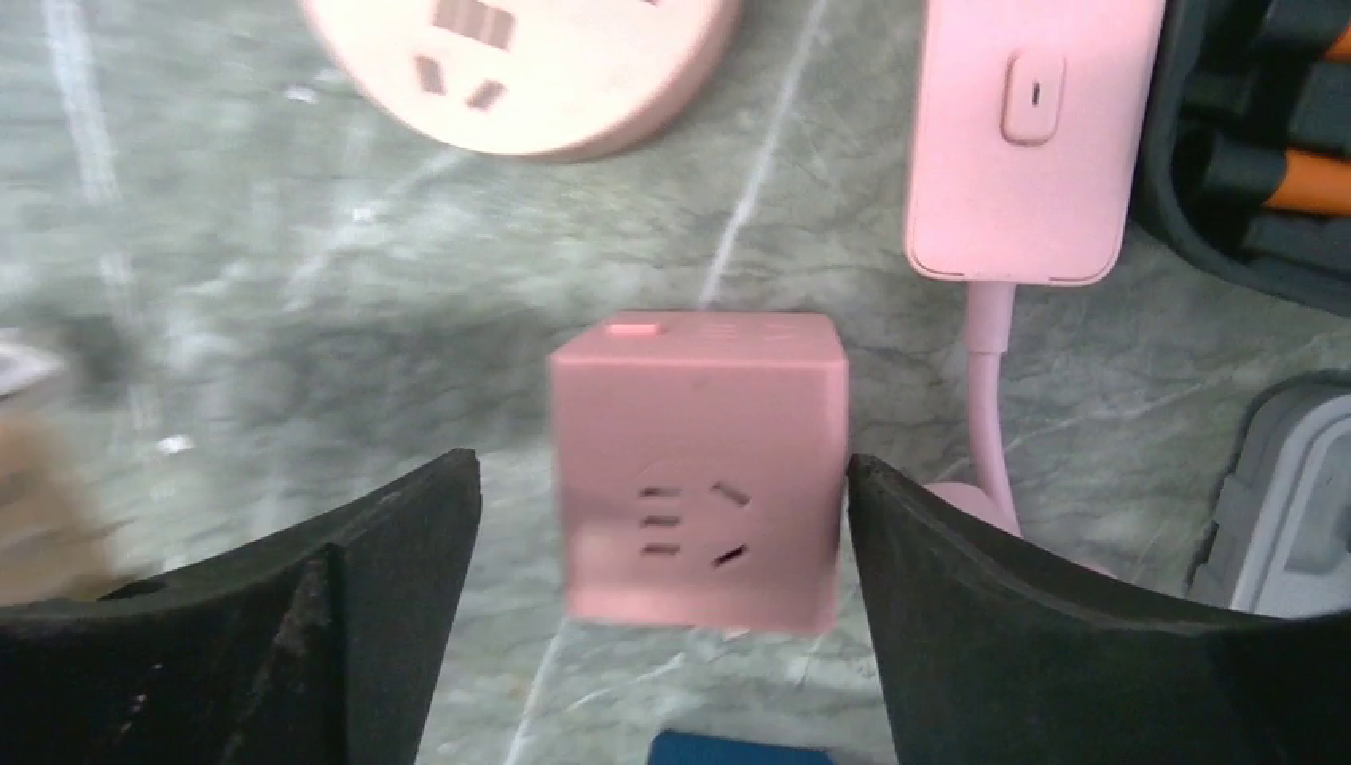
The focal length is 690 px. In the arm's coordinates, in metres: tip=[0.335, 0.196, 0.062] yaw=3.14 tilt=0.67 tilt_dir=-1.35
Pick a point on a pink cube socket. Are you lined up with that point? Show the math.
Pink cube socket: pixel (701, 397)
Going straight down, the gripper lands at: (661, 466)
Gap right in the picture ≈ 0.010 m
Gap up in the picture ≈ 0.018 m
Picture right, in the arm's axes = (cos(yaw), sin(yaw)) = (cos(3.14), sin(3.14)) = (-1.000, 0.002)
Picture up, in the arm's axes = (-sin(yaw), cos(yaw)) = (-0.002, -1.000)
Move = gap right × picture right + gap up × picture up = 0.010 × (-1.000, 0.002) + 0.018 × (-0.002, -1.000) = (-0.010, -0.018) m
Goal = tip + move = (0.335, 0.196) + (-0.010, -0.018) = (0.325, 0.178) m
Length of the move = √((-0.010)² + (-0.018)²) = 0.021 m
Lined up (within 0.02 m)? 0.021 ≥ 0.02, so no
